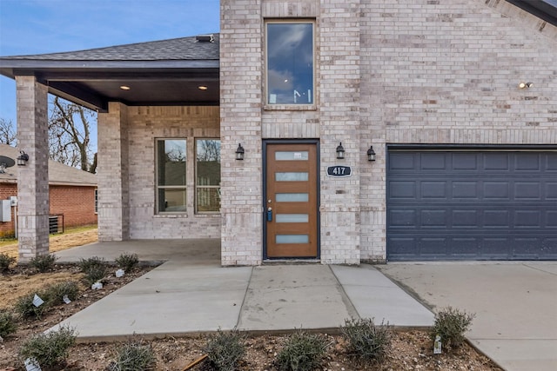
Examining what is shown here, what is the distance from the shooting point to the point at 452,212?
6258mm

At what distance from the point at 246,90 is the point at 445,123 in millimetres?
4028

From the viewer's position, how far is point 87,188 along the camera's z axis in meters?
16.1

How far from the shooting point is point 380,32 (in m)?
6.12

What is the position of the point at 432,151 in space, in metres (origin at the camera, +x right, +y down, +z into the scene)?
(3.21, -0.71, 6.29)

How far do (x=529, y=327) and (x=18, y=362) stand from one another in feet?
16.5

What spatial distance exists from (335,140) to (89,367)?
15.9ft

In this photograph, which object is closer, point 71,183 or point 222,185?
point 222,185

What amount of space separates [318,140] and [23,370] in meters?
5.03

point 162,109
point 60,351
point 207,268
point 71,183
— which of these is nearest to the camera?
point 60,351

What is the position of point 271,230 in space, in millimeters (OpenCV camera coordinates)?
(-127, 878, 5867)

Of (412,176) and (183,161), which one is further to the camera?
(183,161)

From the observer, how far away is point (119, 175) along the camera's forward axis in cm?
847

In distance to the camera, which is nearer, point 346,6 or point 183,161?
point 346,6

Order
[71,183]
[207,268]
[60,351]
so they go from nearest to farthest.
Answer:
[60,351] < [207,268] < [71,183]

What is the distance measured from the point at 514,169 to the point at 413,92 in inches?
106

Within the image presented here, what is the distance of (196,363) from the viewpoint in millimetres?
2539

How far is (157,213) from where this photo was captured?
29.3 ft

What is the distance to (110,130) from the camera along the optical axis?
8.49m

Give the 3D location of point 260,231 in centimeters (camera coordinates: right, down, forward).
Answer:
(-34, 87, 574)

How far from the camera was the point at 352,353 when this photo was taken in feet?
8.92

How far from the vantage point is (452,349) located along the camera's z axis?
2846 mm

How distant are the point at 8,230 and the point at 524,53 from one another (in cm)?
1686
